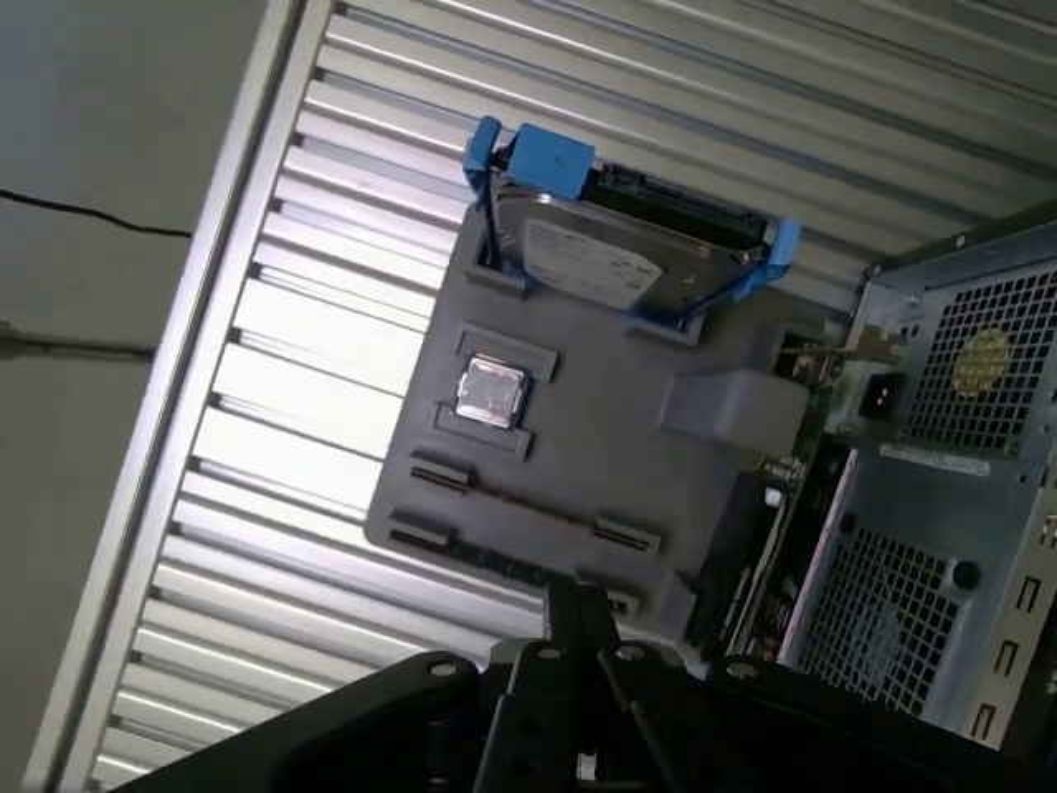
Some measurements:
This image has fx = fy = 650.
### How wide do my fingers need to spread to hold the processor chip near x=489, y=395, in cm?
That'd be about 3.5 centimeters.

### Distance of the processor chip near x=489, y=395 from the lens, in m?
0.358 meters or so.

